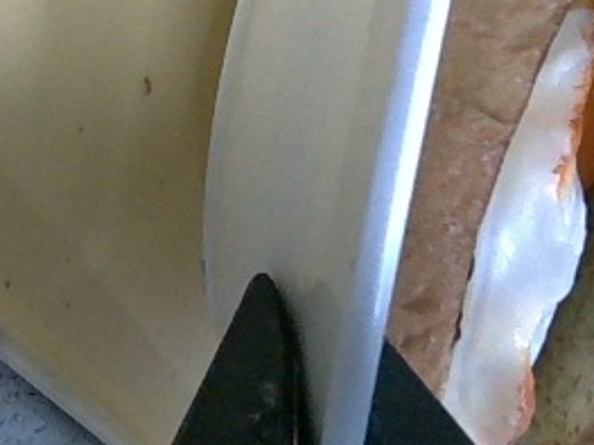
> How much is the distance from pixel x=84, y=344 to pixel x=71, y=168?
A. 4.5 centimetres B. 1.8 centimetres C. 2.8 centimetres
C
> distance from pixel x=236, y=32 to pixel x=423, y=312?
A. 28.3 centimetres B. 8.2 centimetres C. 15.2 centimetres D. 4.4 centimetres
D
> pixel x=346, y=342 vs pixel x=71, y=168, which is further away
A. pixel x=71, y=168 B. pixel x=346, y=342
A
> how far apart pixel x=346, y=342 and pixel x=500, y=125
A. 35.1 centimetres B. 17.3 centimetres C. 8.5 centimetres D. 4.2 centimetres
D
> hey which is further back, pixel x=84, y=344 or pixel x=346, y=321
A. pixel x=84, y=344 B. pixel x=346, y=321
A
